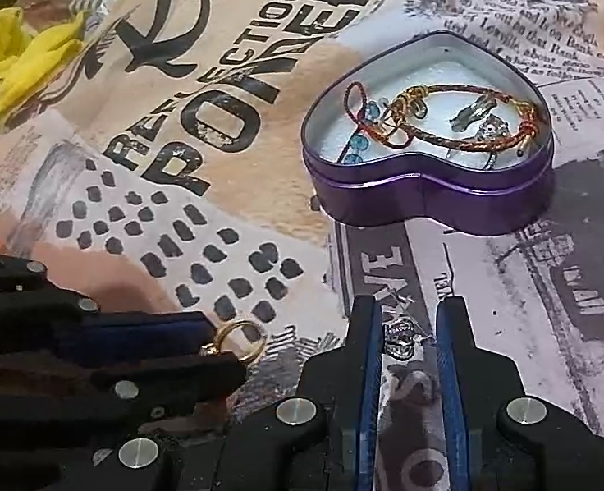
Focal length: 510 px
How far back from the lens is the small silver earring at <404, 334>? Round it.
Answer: I'd estimate 7in.
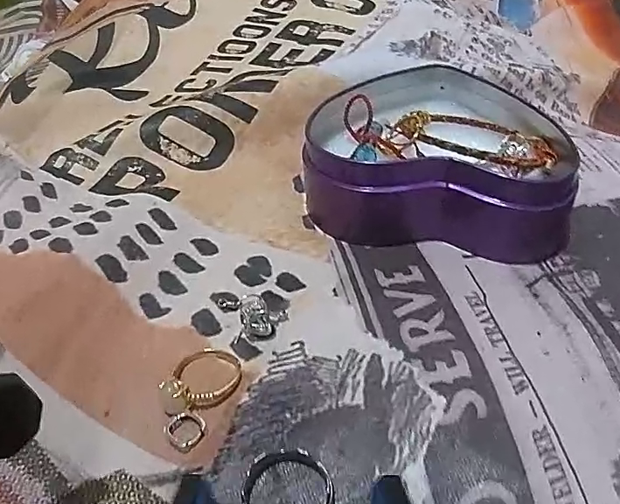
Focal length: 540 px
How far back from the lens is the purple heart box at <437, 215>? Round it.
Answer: I'd estimate 7in.
